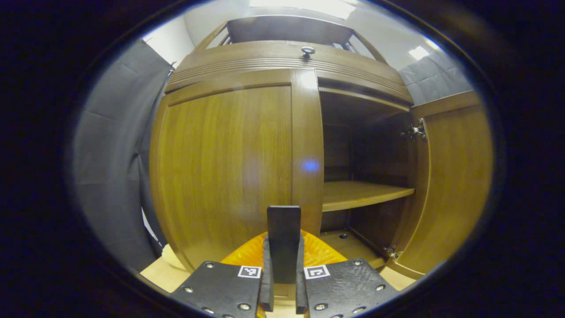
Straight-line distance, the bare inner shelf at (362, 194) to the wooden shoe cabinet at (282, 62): 33.7 cm.
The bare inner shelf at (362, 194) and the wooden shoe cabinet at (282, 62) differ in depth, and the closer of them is the wooden shoe cabinet.
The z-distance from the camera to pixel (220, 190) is 18.4 cm.
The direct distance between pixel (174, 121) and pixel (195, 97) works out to 6.4 cm.
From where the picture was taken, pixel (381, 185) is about 33.4 cm away.
